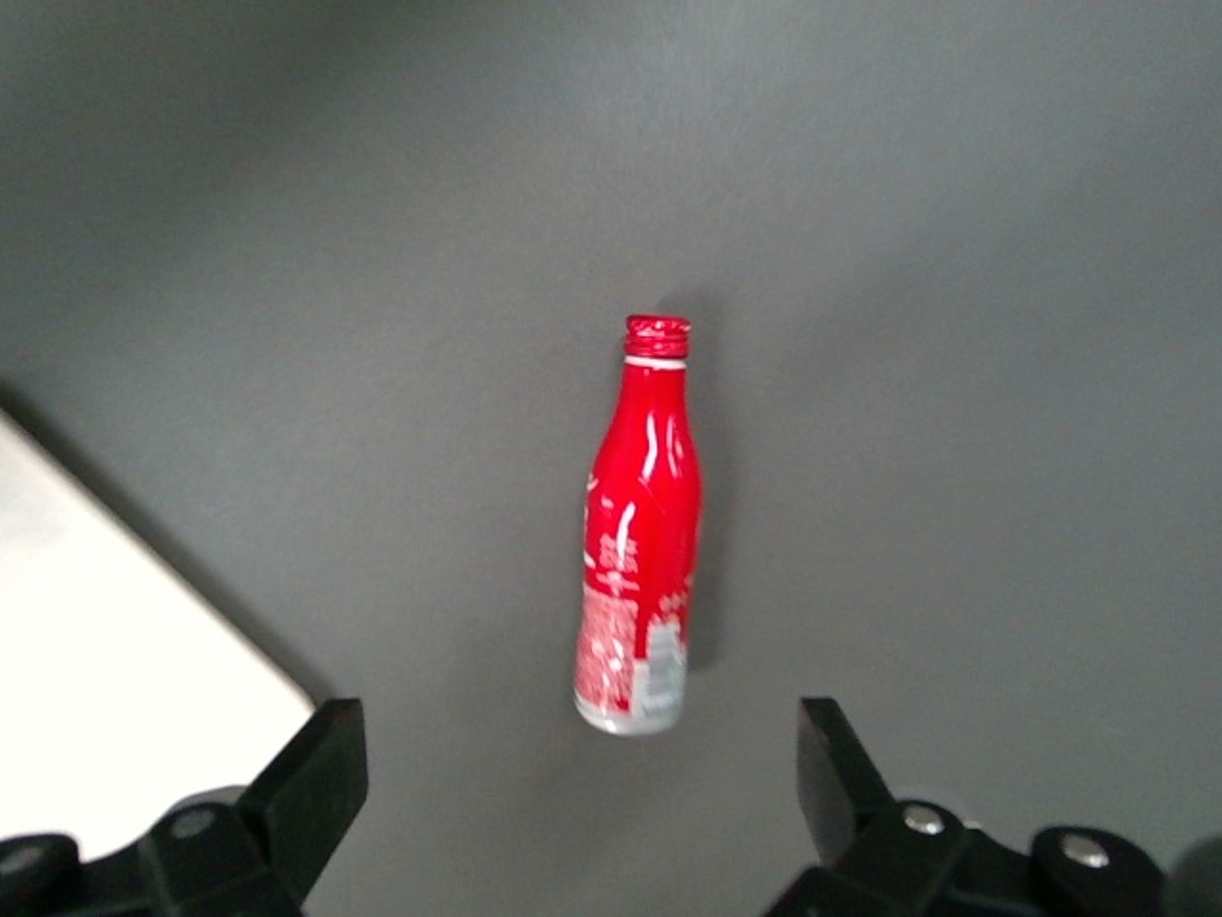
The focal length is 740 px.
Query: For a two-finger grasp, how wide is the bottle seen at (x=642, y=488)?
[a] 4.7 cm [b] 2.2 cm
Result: [a] 4.7 cm
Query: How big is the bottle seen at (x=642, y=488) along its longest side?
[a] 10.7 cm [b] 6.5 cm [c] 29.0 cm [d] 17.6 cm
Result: [d] 17.6 cm
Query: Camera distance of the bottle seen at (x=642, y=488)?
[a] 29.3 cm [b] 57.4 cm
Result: [a] 29.3 cm
